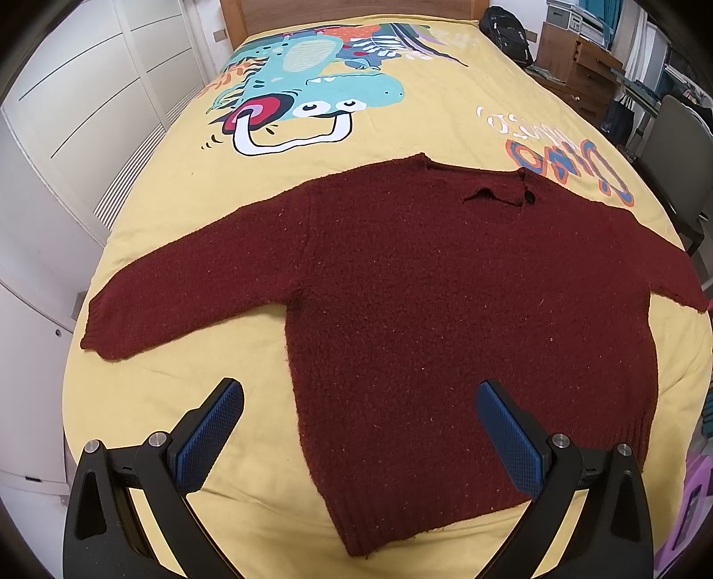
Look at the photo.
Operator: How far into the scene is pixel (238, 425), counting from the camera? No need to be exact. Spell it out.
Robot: Twenty-three centimetres.
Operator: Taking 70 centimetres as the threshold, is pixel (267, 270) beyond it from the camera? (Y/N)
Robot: N.
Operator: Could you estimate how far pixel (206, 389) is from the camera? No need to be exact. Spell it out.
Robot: Twenty-five centimetres.
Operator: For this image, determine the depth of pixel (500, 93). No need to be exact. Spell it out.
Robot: Forty-nine centimetres.
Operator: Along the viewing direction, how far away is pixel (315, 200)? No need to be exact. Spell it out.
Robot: Thirty-two centimetres.
